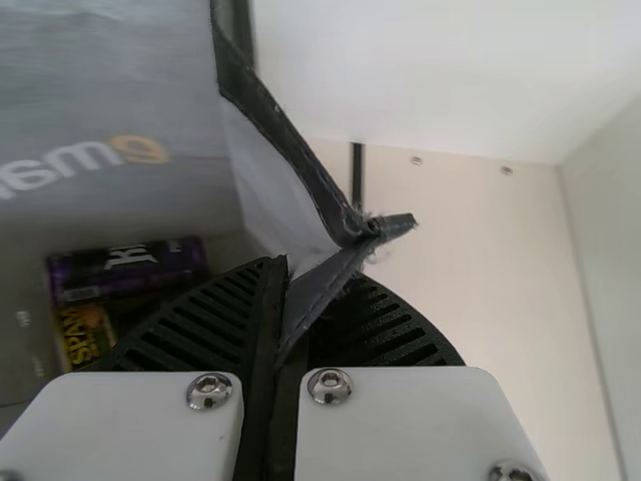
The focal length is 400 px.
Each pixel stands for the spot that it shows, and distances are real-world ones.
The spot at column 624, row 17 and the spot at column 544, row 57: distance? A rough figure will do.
72 mm.
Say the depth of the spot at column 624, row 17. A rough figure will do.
389 mm.
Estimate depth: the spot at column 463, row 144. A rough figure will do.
576 mm.
